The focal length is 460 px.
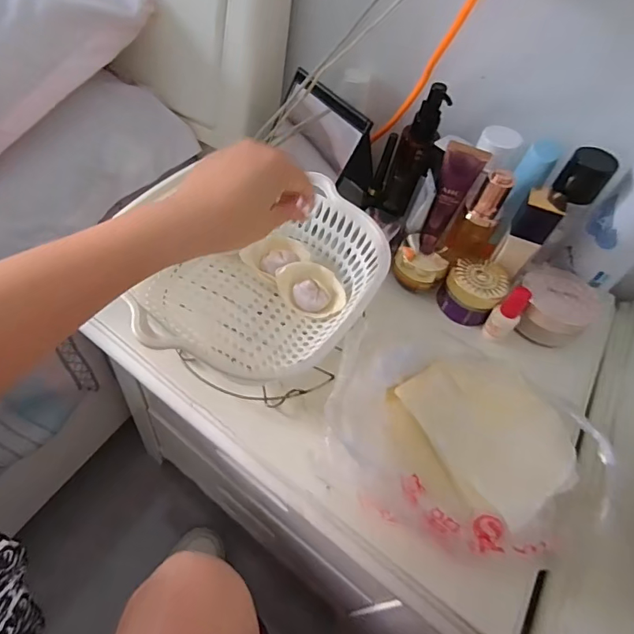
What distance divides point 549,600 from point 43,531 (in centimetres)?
71.3

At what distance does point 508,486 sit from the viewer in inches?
13.71

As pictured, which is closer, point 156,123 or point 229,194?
point 229,194

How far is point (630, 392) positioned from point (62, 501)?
0.80 meters

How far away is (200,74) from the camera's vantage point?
1.662ft

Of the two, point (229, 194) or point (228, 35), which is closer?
point (229, 194)

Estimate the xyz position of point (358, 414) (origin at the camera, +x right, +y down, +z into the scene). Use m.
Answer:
(0.028, 0.072, 0.371)

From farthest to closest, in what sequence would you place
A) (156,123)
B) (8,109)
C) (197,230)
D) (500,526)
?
(156,123)
(8,109)
(500,526)
(197,230)

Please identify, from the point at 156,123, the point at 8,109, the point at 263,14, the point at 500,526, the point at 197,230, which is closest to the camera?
the point at 197,230

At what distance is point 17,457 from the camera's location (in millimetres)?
538

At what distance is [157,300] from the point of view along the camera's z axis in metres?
0.41

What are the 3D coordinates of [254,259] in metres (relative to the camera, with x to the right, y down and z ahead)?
(-0.062, -0.057, 0.437)

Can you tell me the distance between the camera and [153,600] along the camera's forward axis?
1.148 ft

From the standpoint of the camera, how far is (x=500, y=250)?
47.5cm

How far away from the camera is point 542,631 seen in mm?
373

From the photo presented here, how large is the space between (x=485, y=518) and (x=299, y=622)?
87.1 cm

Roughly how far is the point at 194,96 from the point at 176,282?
0.26 meters

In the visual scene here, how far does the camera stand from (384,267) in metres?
0.39

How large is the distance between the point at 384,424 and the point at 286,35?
44.5 cm

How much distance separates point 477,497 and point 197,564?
0.677ft

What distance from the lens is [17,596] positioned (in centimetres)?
39.9

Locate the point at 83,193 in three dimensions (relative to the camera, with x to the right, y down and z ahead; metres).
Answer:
(-0.269, -0.142, 0.485)
